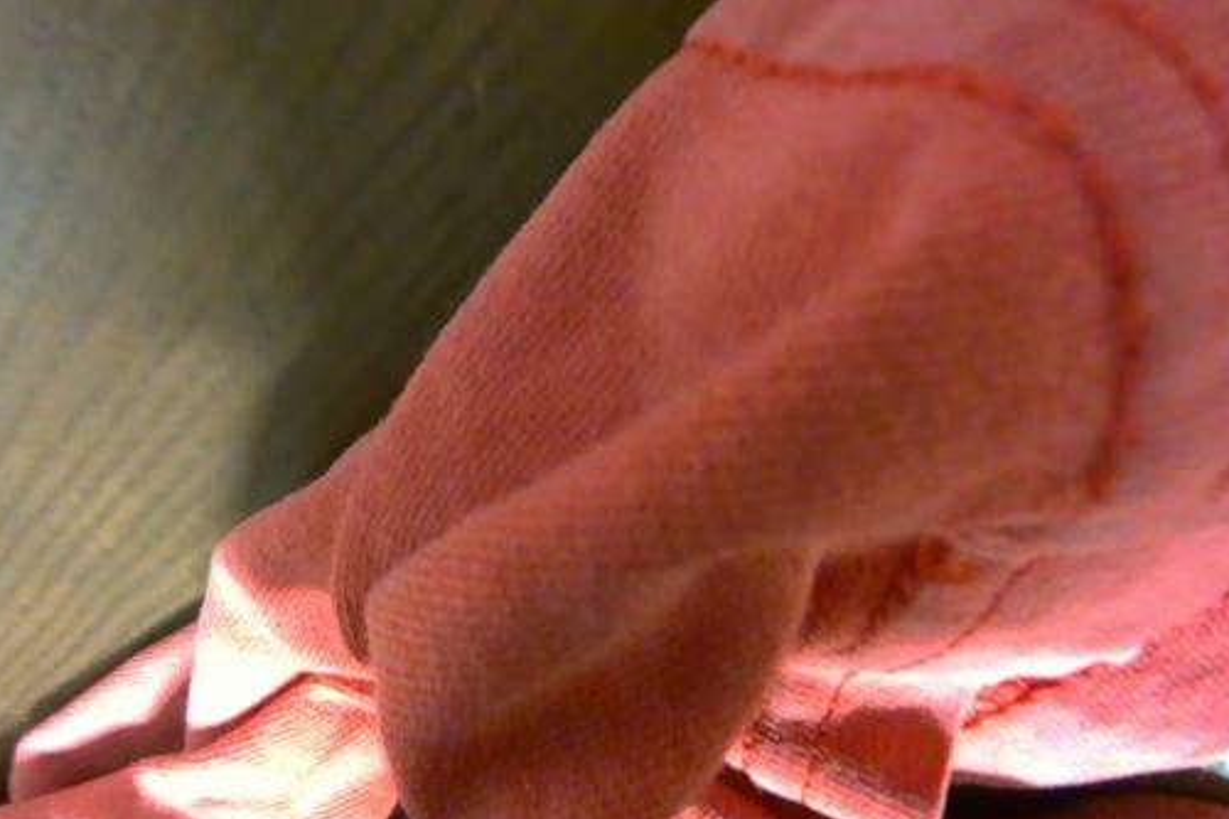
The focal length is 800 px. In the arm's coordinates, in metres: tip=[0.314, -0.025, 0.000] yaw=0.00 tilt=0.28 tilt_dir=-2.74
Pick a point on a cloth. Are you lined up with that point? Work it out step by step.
Cloth: pixel (817, 502)
Going straight down, the gripper lands at: (543, 649)
Gap right in the picture ≈ 0.025 m
Gap up in the picture ≈ 0.044 m
Picture right, in the arm's axes = (cos(yaw), sin(yaw)) = (cos(0.00), sin(0.00)) = (1.000, 0.000)
Picture up, in the arm's axes = (-sin(yaw), cos(yaw)) = (0.000, 1.000)
Move = gap right * picture right + gap up * picture up = 0.025 * (1.000, 0.000) + 0.044 * (0.000, 1.000) = (0.025, 0.044) m
Target = tip + move = (0.314, -0.025) + (0.025, 0.044) = (0.339, 0.019) m
Distance to move = sqrt(0.025^2 + 0.044^2) = 0.051 m
Lined up (within 0.02 m)? 0.051 >= 0.02, so no
